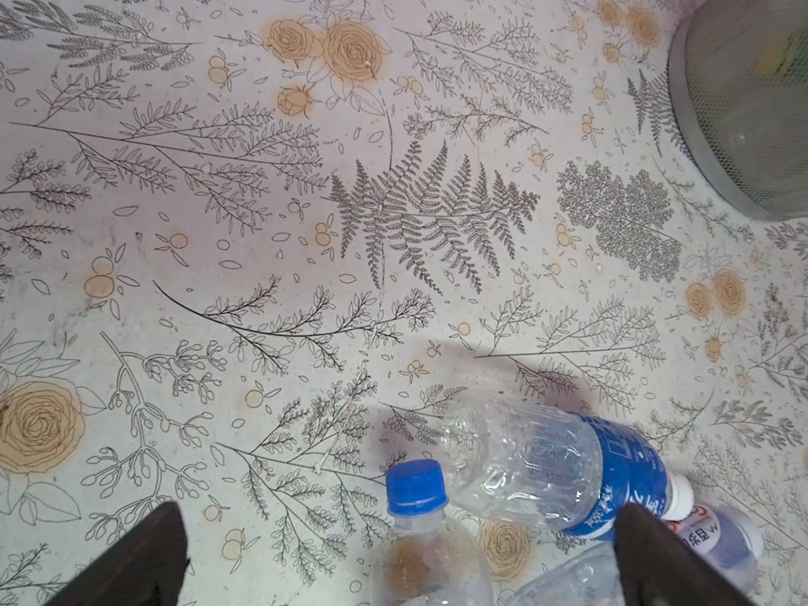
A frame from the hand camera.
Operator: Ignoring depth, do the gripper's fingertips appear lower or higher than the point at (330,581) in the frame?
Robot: Higher.
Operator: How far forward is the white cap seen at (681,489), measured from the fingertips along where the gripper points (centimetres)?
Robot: 12.0 cm.
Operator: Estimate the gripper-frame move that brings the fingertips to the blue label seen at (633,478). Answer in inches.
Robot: Right 4.8 in, then down 4.4 in, then forward 4.0 in.
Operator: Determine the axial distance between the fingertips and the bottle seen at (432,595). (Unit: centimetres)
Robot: 6.0 cm.
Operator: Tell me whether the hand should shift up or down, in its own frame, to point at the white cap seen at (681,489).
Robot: Down.
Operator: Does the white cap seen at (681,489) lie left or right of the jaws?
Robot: Right.
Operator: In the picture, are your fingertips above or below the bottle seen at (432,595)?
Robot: Above.
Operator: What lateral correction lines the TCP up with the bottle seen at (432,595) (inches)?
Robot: Right 0.5 in.
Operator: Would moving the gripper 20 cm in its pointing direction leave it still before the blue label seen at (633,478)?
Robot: Nope.
